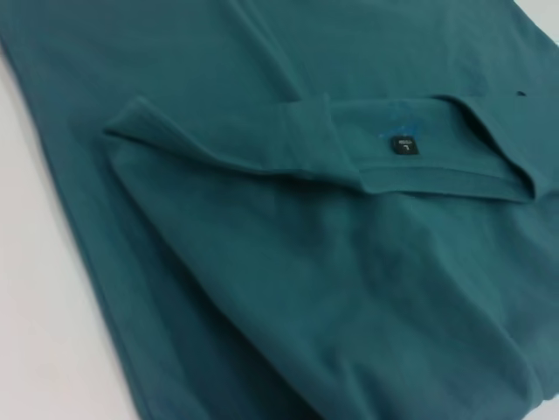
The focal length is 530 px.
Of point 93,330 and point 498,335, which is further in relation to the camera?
point 498,335

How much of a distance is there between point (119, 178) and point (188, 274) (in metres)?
0.060

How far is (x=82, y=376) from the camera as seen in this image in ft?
0.645

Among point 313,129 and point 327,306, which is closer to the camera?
point 327,306

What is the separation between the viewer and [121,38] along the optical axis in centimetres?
32.0

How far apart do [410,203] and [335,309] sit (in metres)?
0.091

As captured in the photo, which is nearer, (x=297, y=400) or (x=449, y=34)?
(x=297, y=400)

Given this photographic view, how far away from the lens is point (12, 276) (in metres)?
0.211

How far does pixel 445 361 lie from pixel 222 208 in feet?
0.416

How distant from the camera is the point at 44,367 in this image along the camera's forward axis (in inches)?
7.64

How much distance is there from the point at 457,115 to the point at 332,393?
0.734 ft

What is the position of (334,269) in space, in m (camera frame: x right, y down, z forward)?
(0.030, 0.028, 0.266)

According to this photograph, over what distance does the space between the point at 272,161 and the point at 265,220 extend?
33 millimetres

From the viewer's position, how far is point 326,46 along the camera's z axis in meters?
0.393

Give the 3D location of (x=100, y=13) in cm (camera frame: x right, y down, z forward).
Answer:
(-10.5, -12.2, 32.8)

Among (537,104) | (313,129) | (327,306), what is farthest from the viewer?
(537,104)

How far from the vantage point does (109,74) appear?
29.7 cm

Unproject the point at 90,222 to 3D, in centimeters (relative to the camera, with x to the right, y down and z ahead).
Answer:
(-8.1, 0.4, 23.5)

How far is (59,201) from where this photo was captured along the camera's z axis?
0.239 meters

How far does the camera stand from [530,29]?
0.534 meters

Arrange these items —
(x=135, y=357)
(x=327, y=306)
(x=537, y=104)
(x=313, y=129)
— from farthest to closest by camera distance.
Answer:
1. (x=537, y=104)
2. (x=313, y=129)
3. (x=327, y=306)
4. (x=135, y=357)

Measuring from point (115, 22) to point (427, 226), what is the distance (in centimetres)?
22.2

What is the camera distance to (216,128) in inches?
11.05
